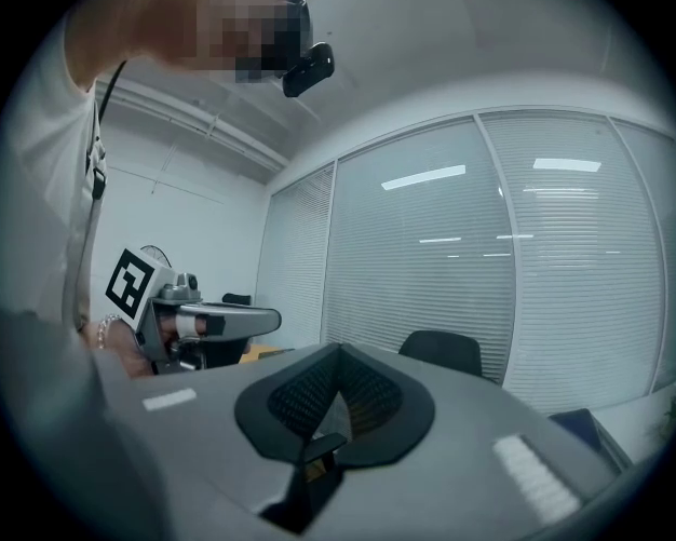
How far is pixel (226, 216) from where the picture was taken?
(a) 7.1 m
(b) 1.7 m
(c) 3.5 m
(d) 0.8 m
(b) 1.7 m
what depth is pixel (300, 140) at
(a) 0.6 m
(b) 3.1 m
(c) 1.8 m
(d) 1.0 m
(c) 1.8 m
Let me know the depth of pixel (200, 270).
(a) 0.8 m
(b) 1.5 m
(b) 1.5 m
